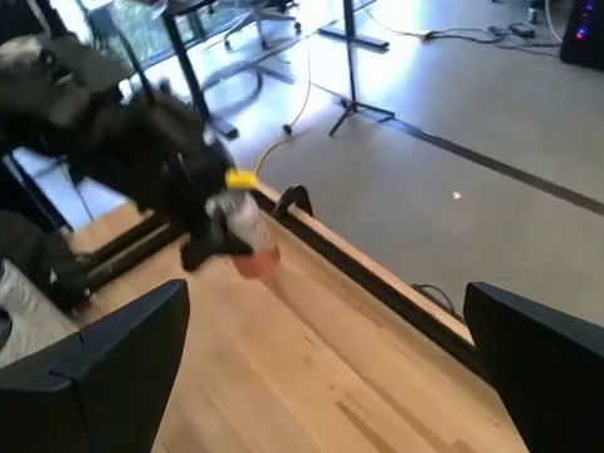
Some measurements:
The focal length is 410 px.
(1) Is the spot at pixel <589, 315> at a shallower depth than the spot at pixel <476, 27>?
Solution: yes
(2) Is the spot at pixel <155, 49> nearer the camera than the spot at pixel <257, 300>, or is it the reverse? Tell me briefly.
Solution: That's the spot at pixel <257, 300>.
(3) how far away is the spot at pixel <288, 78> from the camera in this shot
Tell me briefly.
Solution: It's 301 centimetres away.
